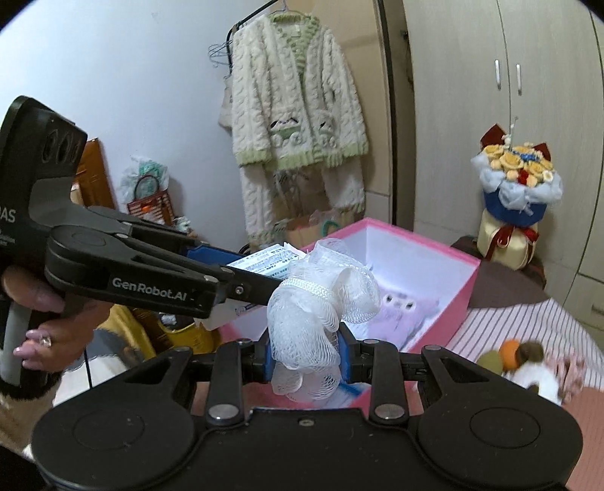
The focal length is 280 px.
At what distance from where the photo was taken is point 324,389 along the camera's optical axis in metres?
0.13

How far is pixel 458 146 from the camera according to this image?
0.80 meters

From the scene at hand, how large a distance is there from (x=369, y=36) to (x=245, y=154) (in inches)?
29.66

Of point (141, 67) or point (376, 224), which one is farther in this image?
point (141, 67)

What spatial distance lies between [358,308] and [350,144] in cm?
108.1

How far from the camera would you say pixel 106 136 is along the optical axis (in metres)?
1.01

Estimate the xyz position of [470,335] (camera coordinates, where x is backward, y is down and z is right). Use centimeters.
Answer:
(-35.3, 10.0, 24.2)

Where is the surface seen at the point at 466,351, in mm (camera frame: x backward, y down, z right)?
(-332, 116, 223)

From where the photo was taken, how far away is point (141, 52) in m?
0.90

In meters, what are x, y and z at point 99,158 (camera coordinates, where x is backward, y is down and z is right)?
(-1.023, -0.528, -1.001)

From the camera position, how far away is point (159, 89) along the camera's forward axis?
3.476 ft

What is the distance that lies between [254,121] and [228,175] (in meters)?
0.72

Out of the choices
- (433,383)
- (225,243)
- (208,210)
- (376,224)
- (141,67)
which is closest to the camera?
(433,383)

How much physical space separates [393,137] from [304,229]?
56.4 centimetres

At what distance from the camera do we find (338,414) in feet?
0.19

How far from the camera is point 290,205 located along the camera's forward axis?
1.64 m

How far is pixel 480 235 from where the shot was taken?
741 mm

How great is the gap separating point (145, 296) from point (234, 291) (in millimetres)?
52

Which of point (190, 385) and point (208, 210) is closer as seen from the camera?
point (190, 385)

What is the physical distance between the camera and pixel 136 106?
1.03 m

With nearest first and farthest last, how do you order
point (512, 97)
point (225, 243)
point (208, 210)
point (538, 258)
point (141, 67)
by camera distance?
point (512, 97)
point (538, 258)
point (141, 67)
point (208, 210)
point (225, 243)

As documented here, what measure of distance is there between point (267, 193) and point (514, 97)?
38.41 inches

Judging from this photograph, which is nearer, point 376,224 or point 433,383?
point 433,383
